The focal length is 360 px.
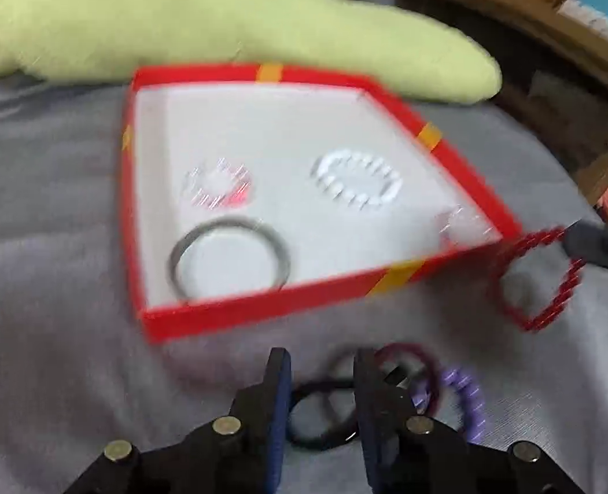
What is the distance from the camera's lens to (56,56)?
10.13 inches

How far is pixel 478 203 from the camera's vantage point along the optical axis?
278mm

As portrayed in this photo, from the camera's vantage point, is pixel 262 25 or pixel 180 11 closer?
pixel 180 11

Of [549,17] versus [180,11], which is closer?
[180,11]

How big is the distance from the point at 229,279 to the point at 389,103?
0.284 m

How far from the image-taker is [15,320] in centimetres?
14.1

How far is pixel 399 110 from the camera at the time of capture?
1.154 ft

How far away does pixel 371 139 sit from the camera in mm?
321

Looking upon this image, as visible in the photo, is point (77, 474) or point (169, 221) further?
point (169, 221)

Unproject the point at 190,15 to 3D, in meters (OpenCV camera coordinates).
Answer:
(-0.115, -0.233, 0.288)

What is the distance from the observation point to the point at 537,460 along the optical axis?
0.057 m

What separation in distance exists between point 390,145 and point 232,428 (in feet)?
0.997

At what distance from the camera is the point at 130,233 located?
0.544ft

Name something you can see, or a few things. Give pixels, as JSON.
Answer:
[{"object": "lilac bead bracelet", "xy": [464, 401]}, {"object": "grey bedspread", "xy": [1, 247]}, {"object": "red round-bead bracelet", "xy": [539, 279]}, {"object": "maroon ring-shaped bangle", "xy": [406, 363]}, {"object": "dark thin bangle", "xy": [319, 415]}]

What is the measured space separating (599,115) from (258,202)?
847 millimetres

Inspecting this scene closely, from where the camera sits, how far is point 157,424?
129 millimetres

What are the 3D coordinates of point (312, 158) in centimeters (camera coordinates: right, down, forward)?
(0.6, -7.0, 27.5)

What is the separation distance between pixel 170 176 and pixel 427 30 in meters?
0.418
